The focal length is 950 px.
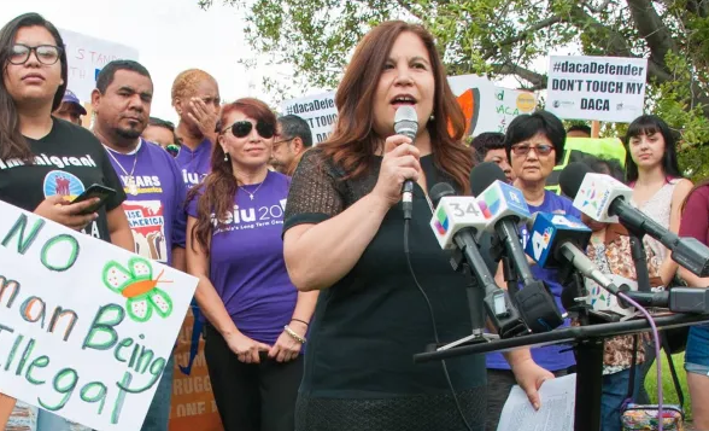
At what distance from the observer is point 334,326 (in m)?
2.62

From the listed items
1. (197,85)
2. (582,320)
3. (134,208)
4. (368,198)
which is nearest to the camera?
(582,320)

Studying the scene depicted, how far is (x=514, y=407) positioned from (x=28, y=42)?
2.39 meters

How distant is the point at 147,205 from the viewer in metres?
4.83

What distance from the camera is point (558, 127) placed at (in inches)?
202

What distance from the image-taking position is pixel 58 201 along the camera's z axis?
319 centimetres

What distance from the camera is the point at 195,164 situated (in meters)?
5.80

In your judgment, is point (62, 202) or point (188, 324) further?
point (188, 324)

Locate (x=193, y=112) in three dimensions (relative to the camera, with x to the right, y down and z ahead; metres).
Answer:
(-0.98, -0.62, 5.79)

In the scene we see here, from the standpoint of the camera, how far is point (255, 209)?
495 centimetres

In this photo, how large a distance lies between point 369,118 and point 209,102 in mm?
3270

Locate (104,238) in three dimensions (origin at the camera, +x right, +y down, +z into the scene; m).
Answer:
(-1.02, 0.09, 3.90)

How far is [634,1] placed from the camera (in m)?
12.7

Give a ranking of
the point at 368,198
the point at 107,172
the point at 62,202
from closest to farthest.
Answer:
the point at 368,198
the point at 62,202
the point at 107,172

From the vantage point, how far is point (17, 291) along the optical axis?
8.78 ft

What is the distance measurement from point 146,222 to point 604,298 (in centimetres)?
316

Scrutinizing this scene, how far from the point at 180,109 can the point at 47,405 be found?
343 cm

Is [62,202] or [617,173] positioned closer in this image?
[62,202]

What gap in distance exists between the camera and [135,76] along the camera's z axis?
489cm

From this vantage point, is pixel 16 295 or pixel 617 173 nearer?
pixel 16 295

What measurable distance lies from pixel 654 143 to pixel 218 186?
2973 mm

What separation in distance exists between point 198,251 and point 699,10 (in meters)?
10.6

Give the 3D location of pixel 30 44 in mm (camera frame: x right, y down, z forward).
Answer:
(-1293, -684, 3809)
